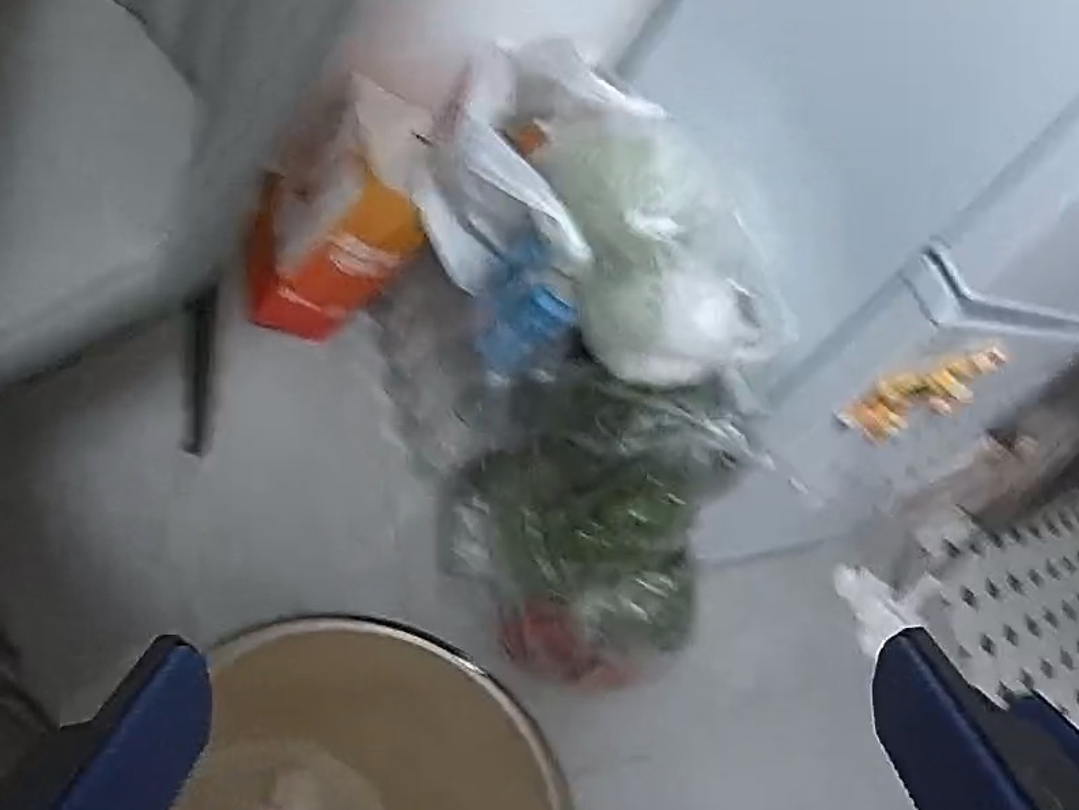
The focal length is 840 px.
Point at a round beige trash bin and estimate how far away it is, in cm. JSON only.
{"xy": [451, 779], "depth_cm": 50.1}
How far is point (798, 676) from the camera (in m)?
1.15
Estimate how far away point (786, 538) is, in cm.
115.3
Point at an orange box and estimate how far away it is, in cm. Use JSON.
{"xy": [337, 226], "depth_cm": 89.2}
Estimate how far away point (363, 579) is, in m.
0.92
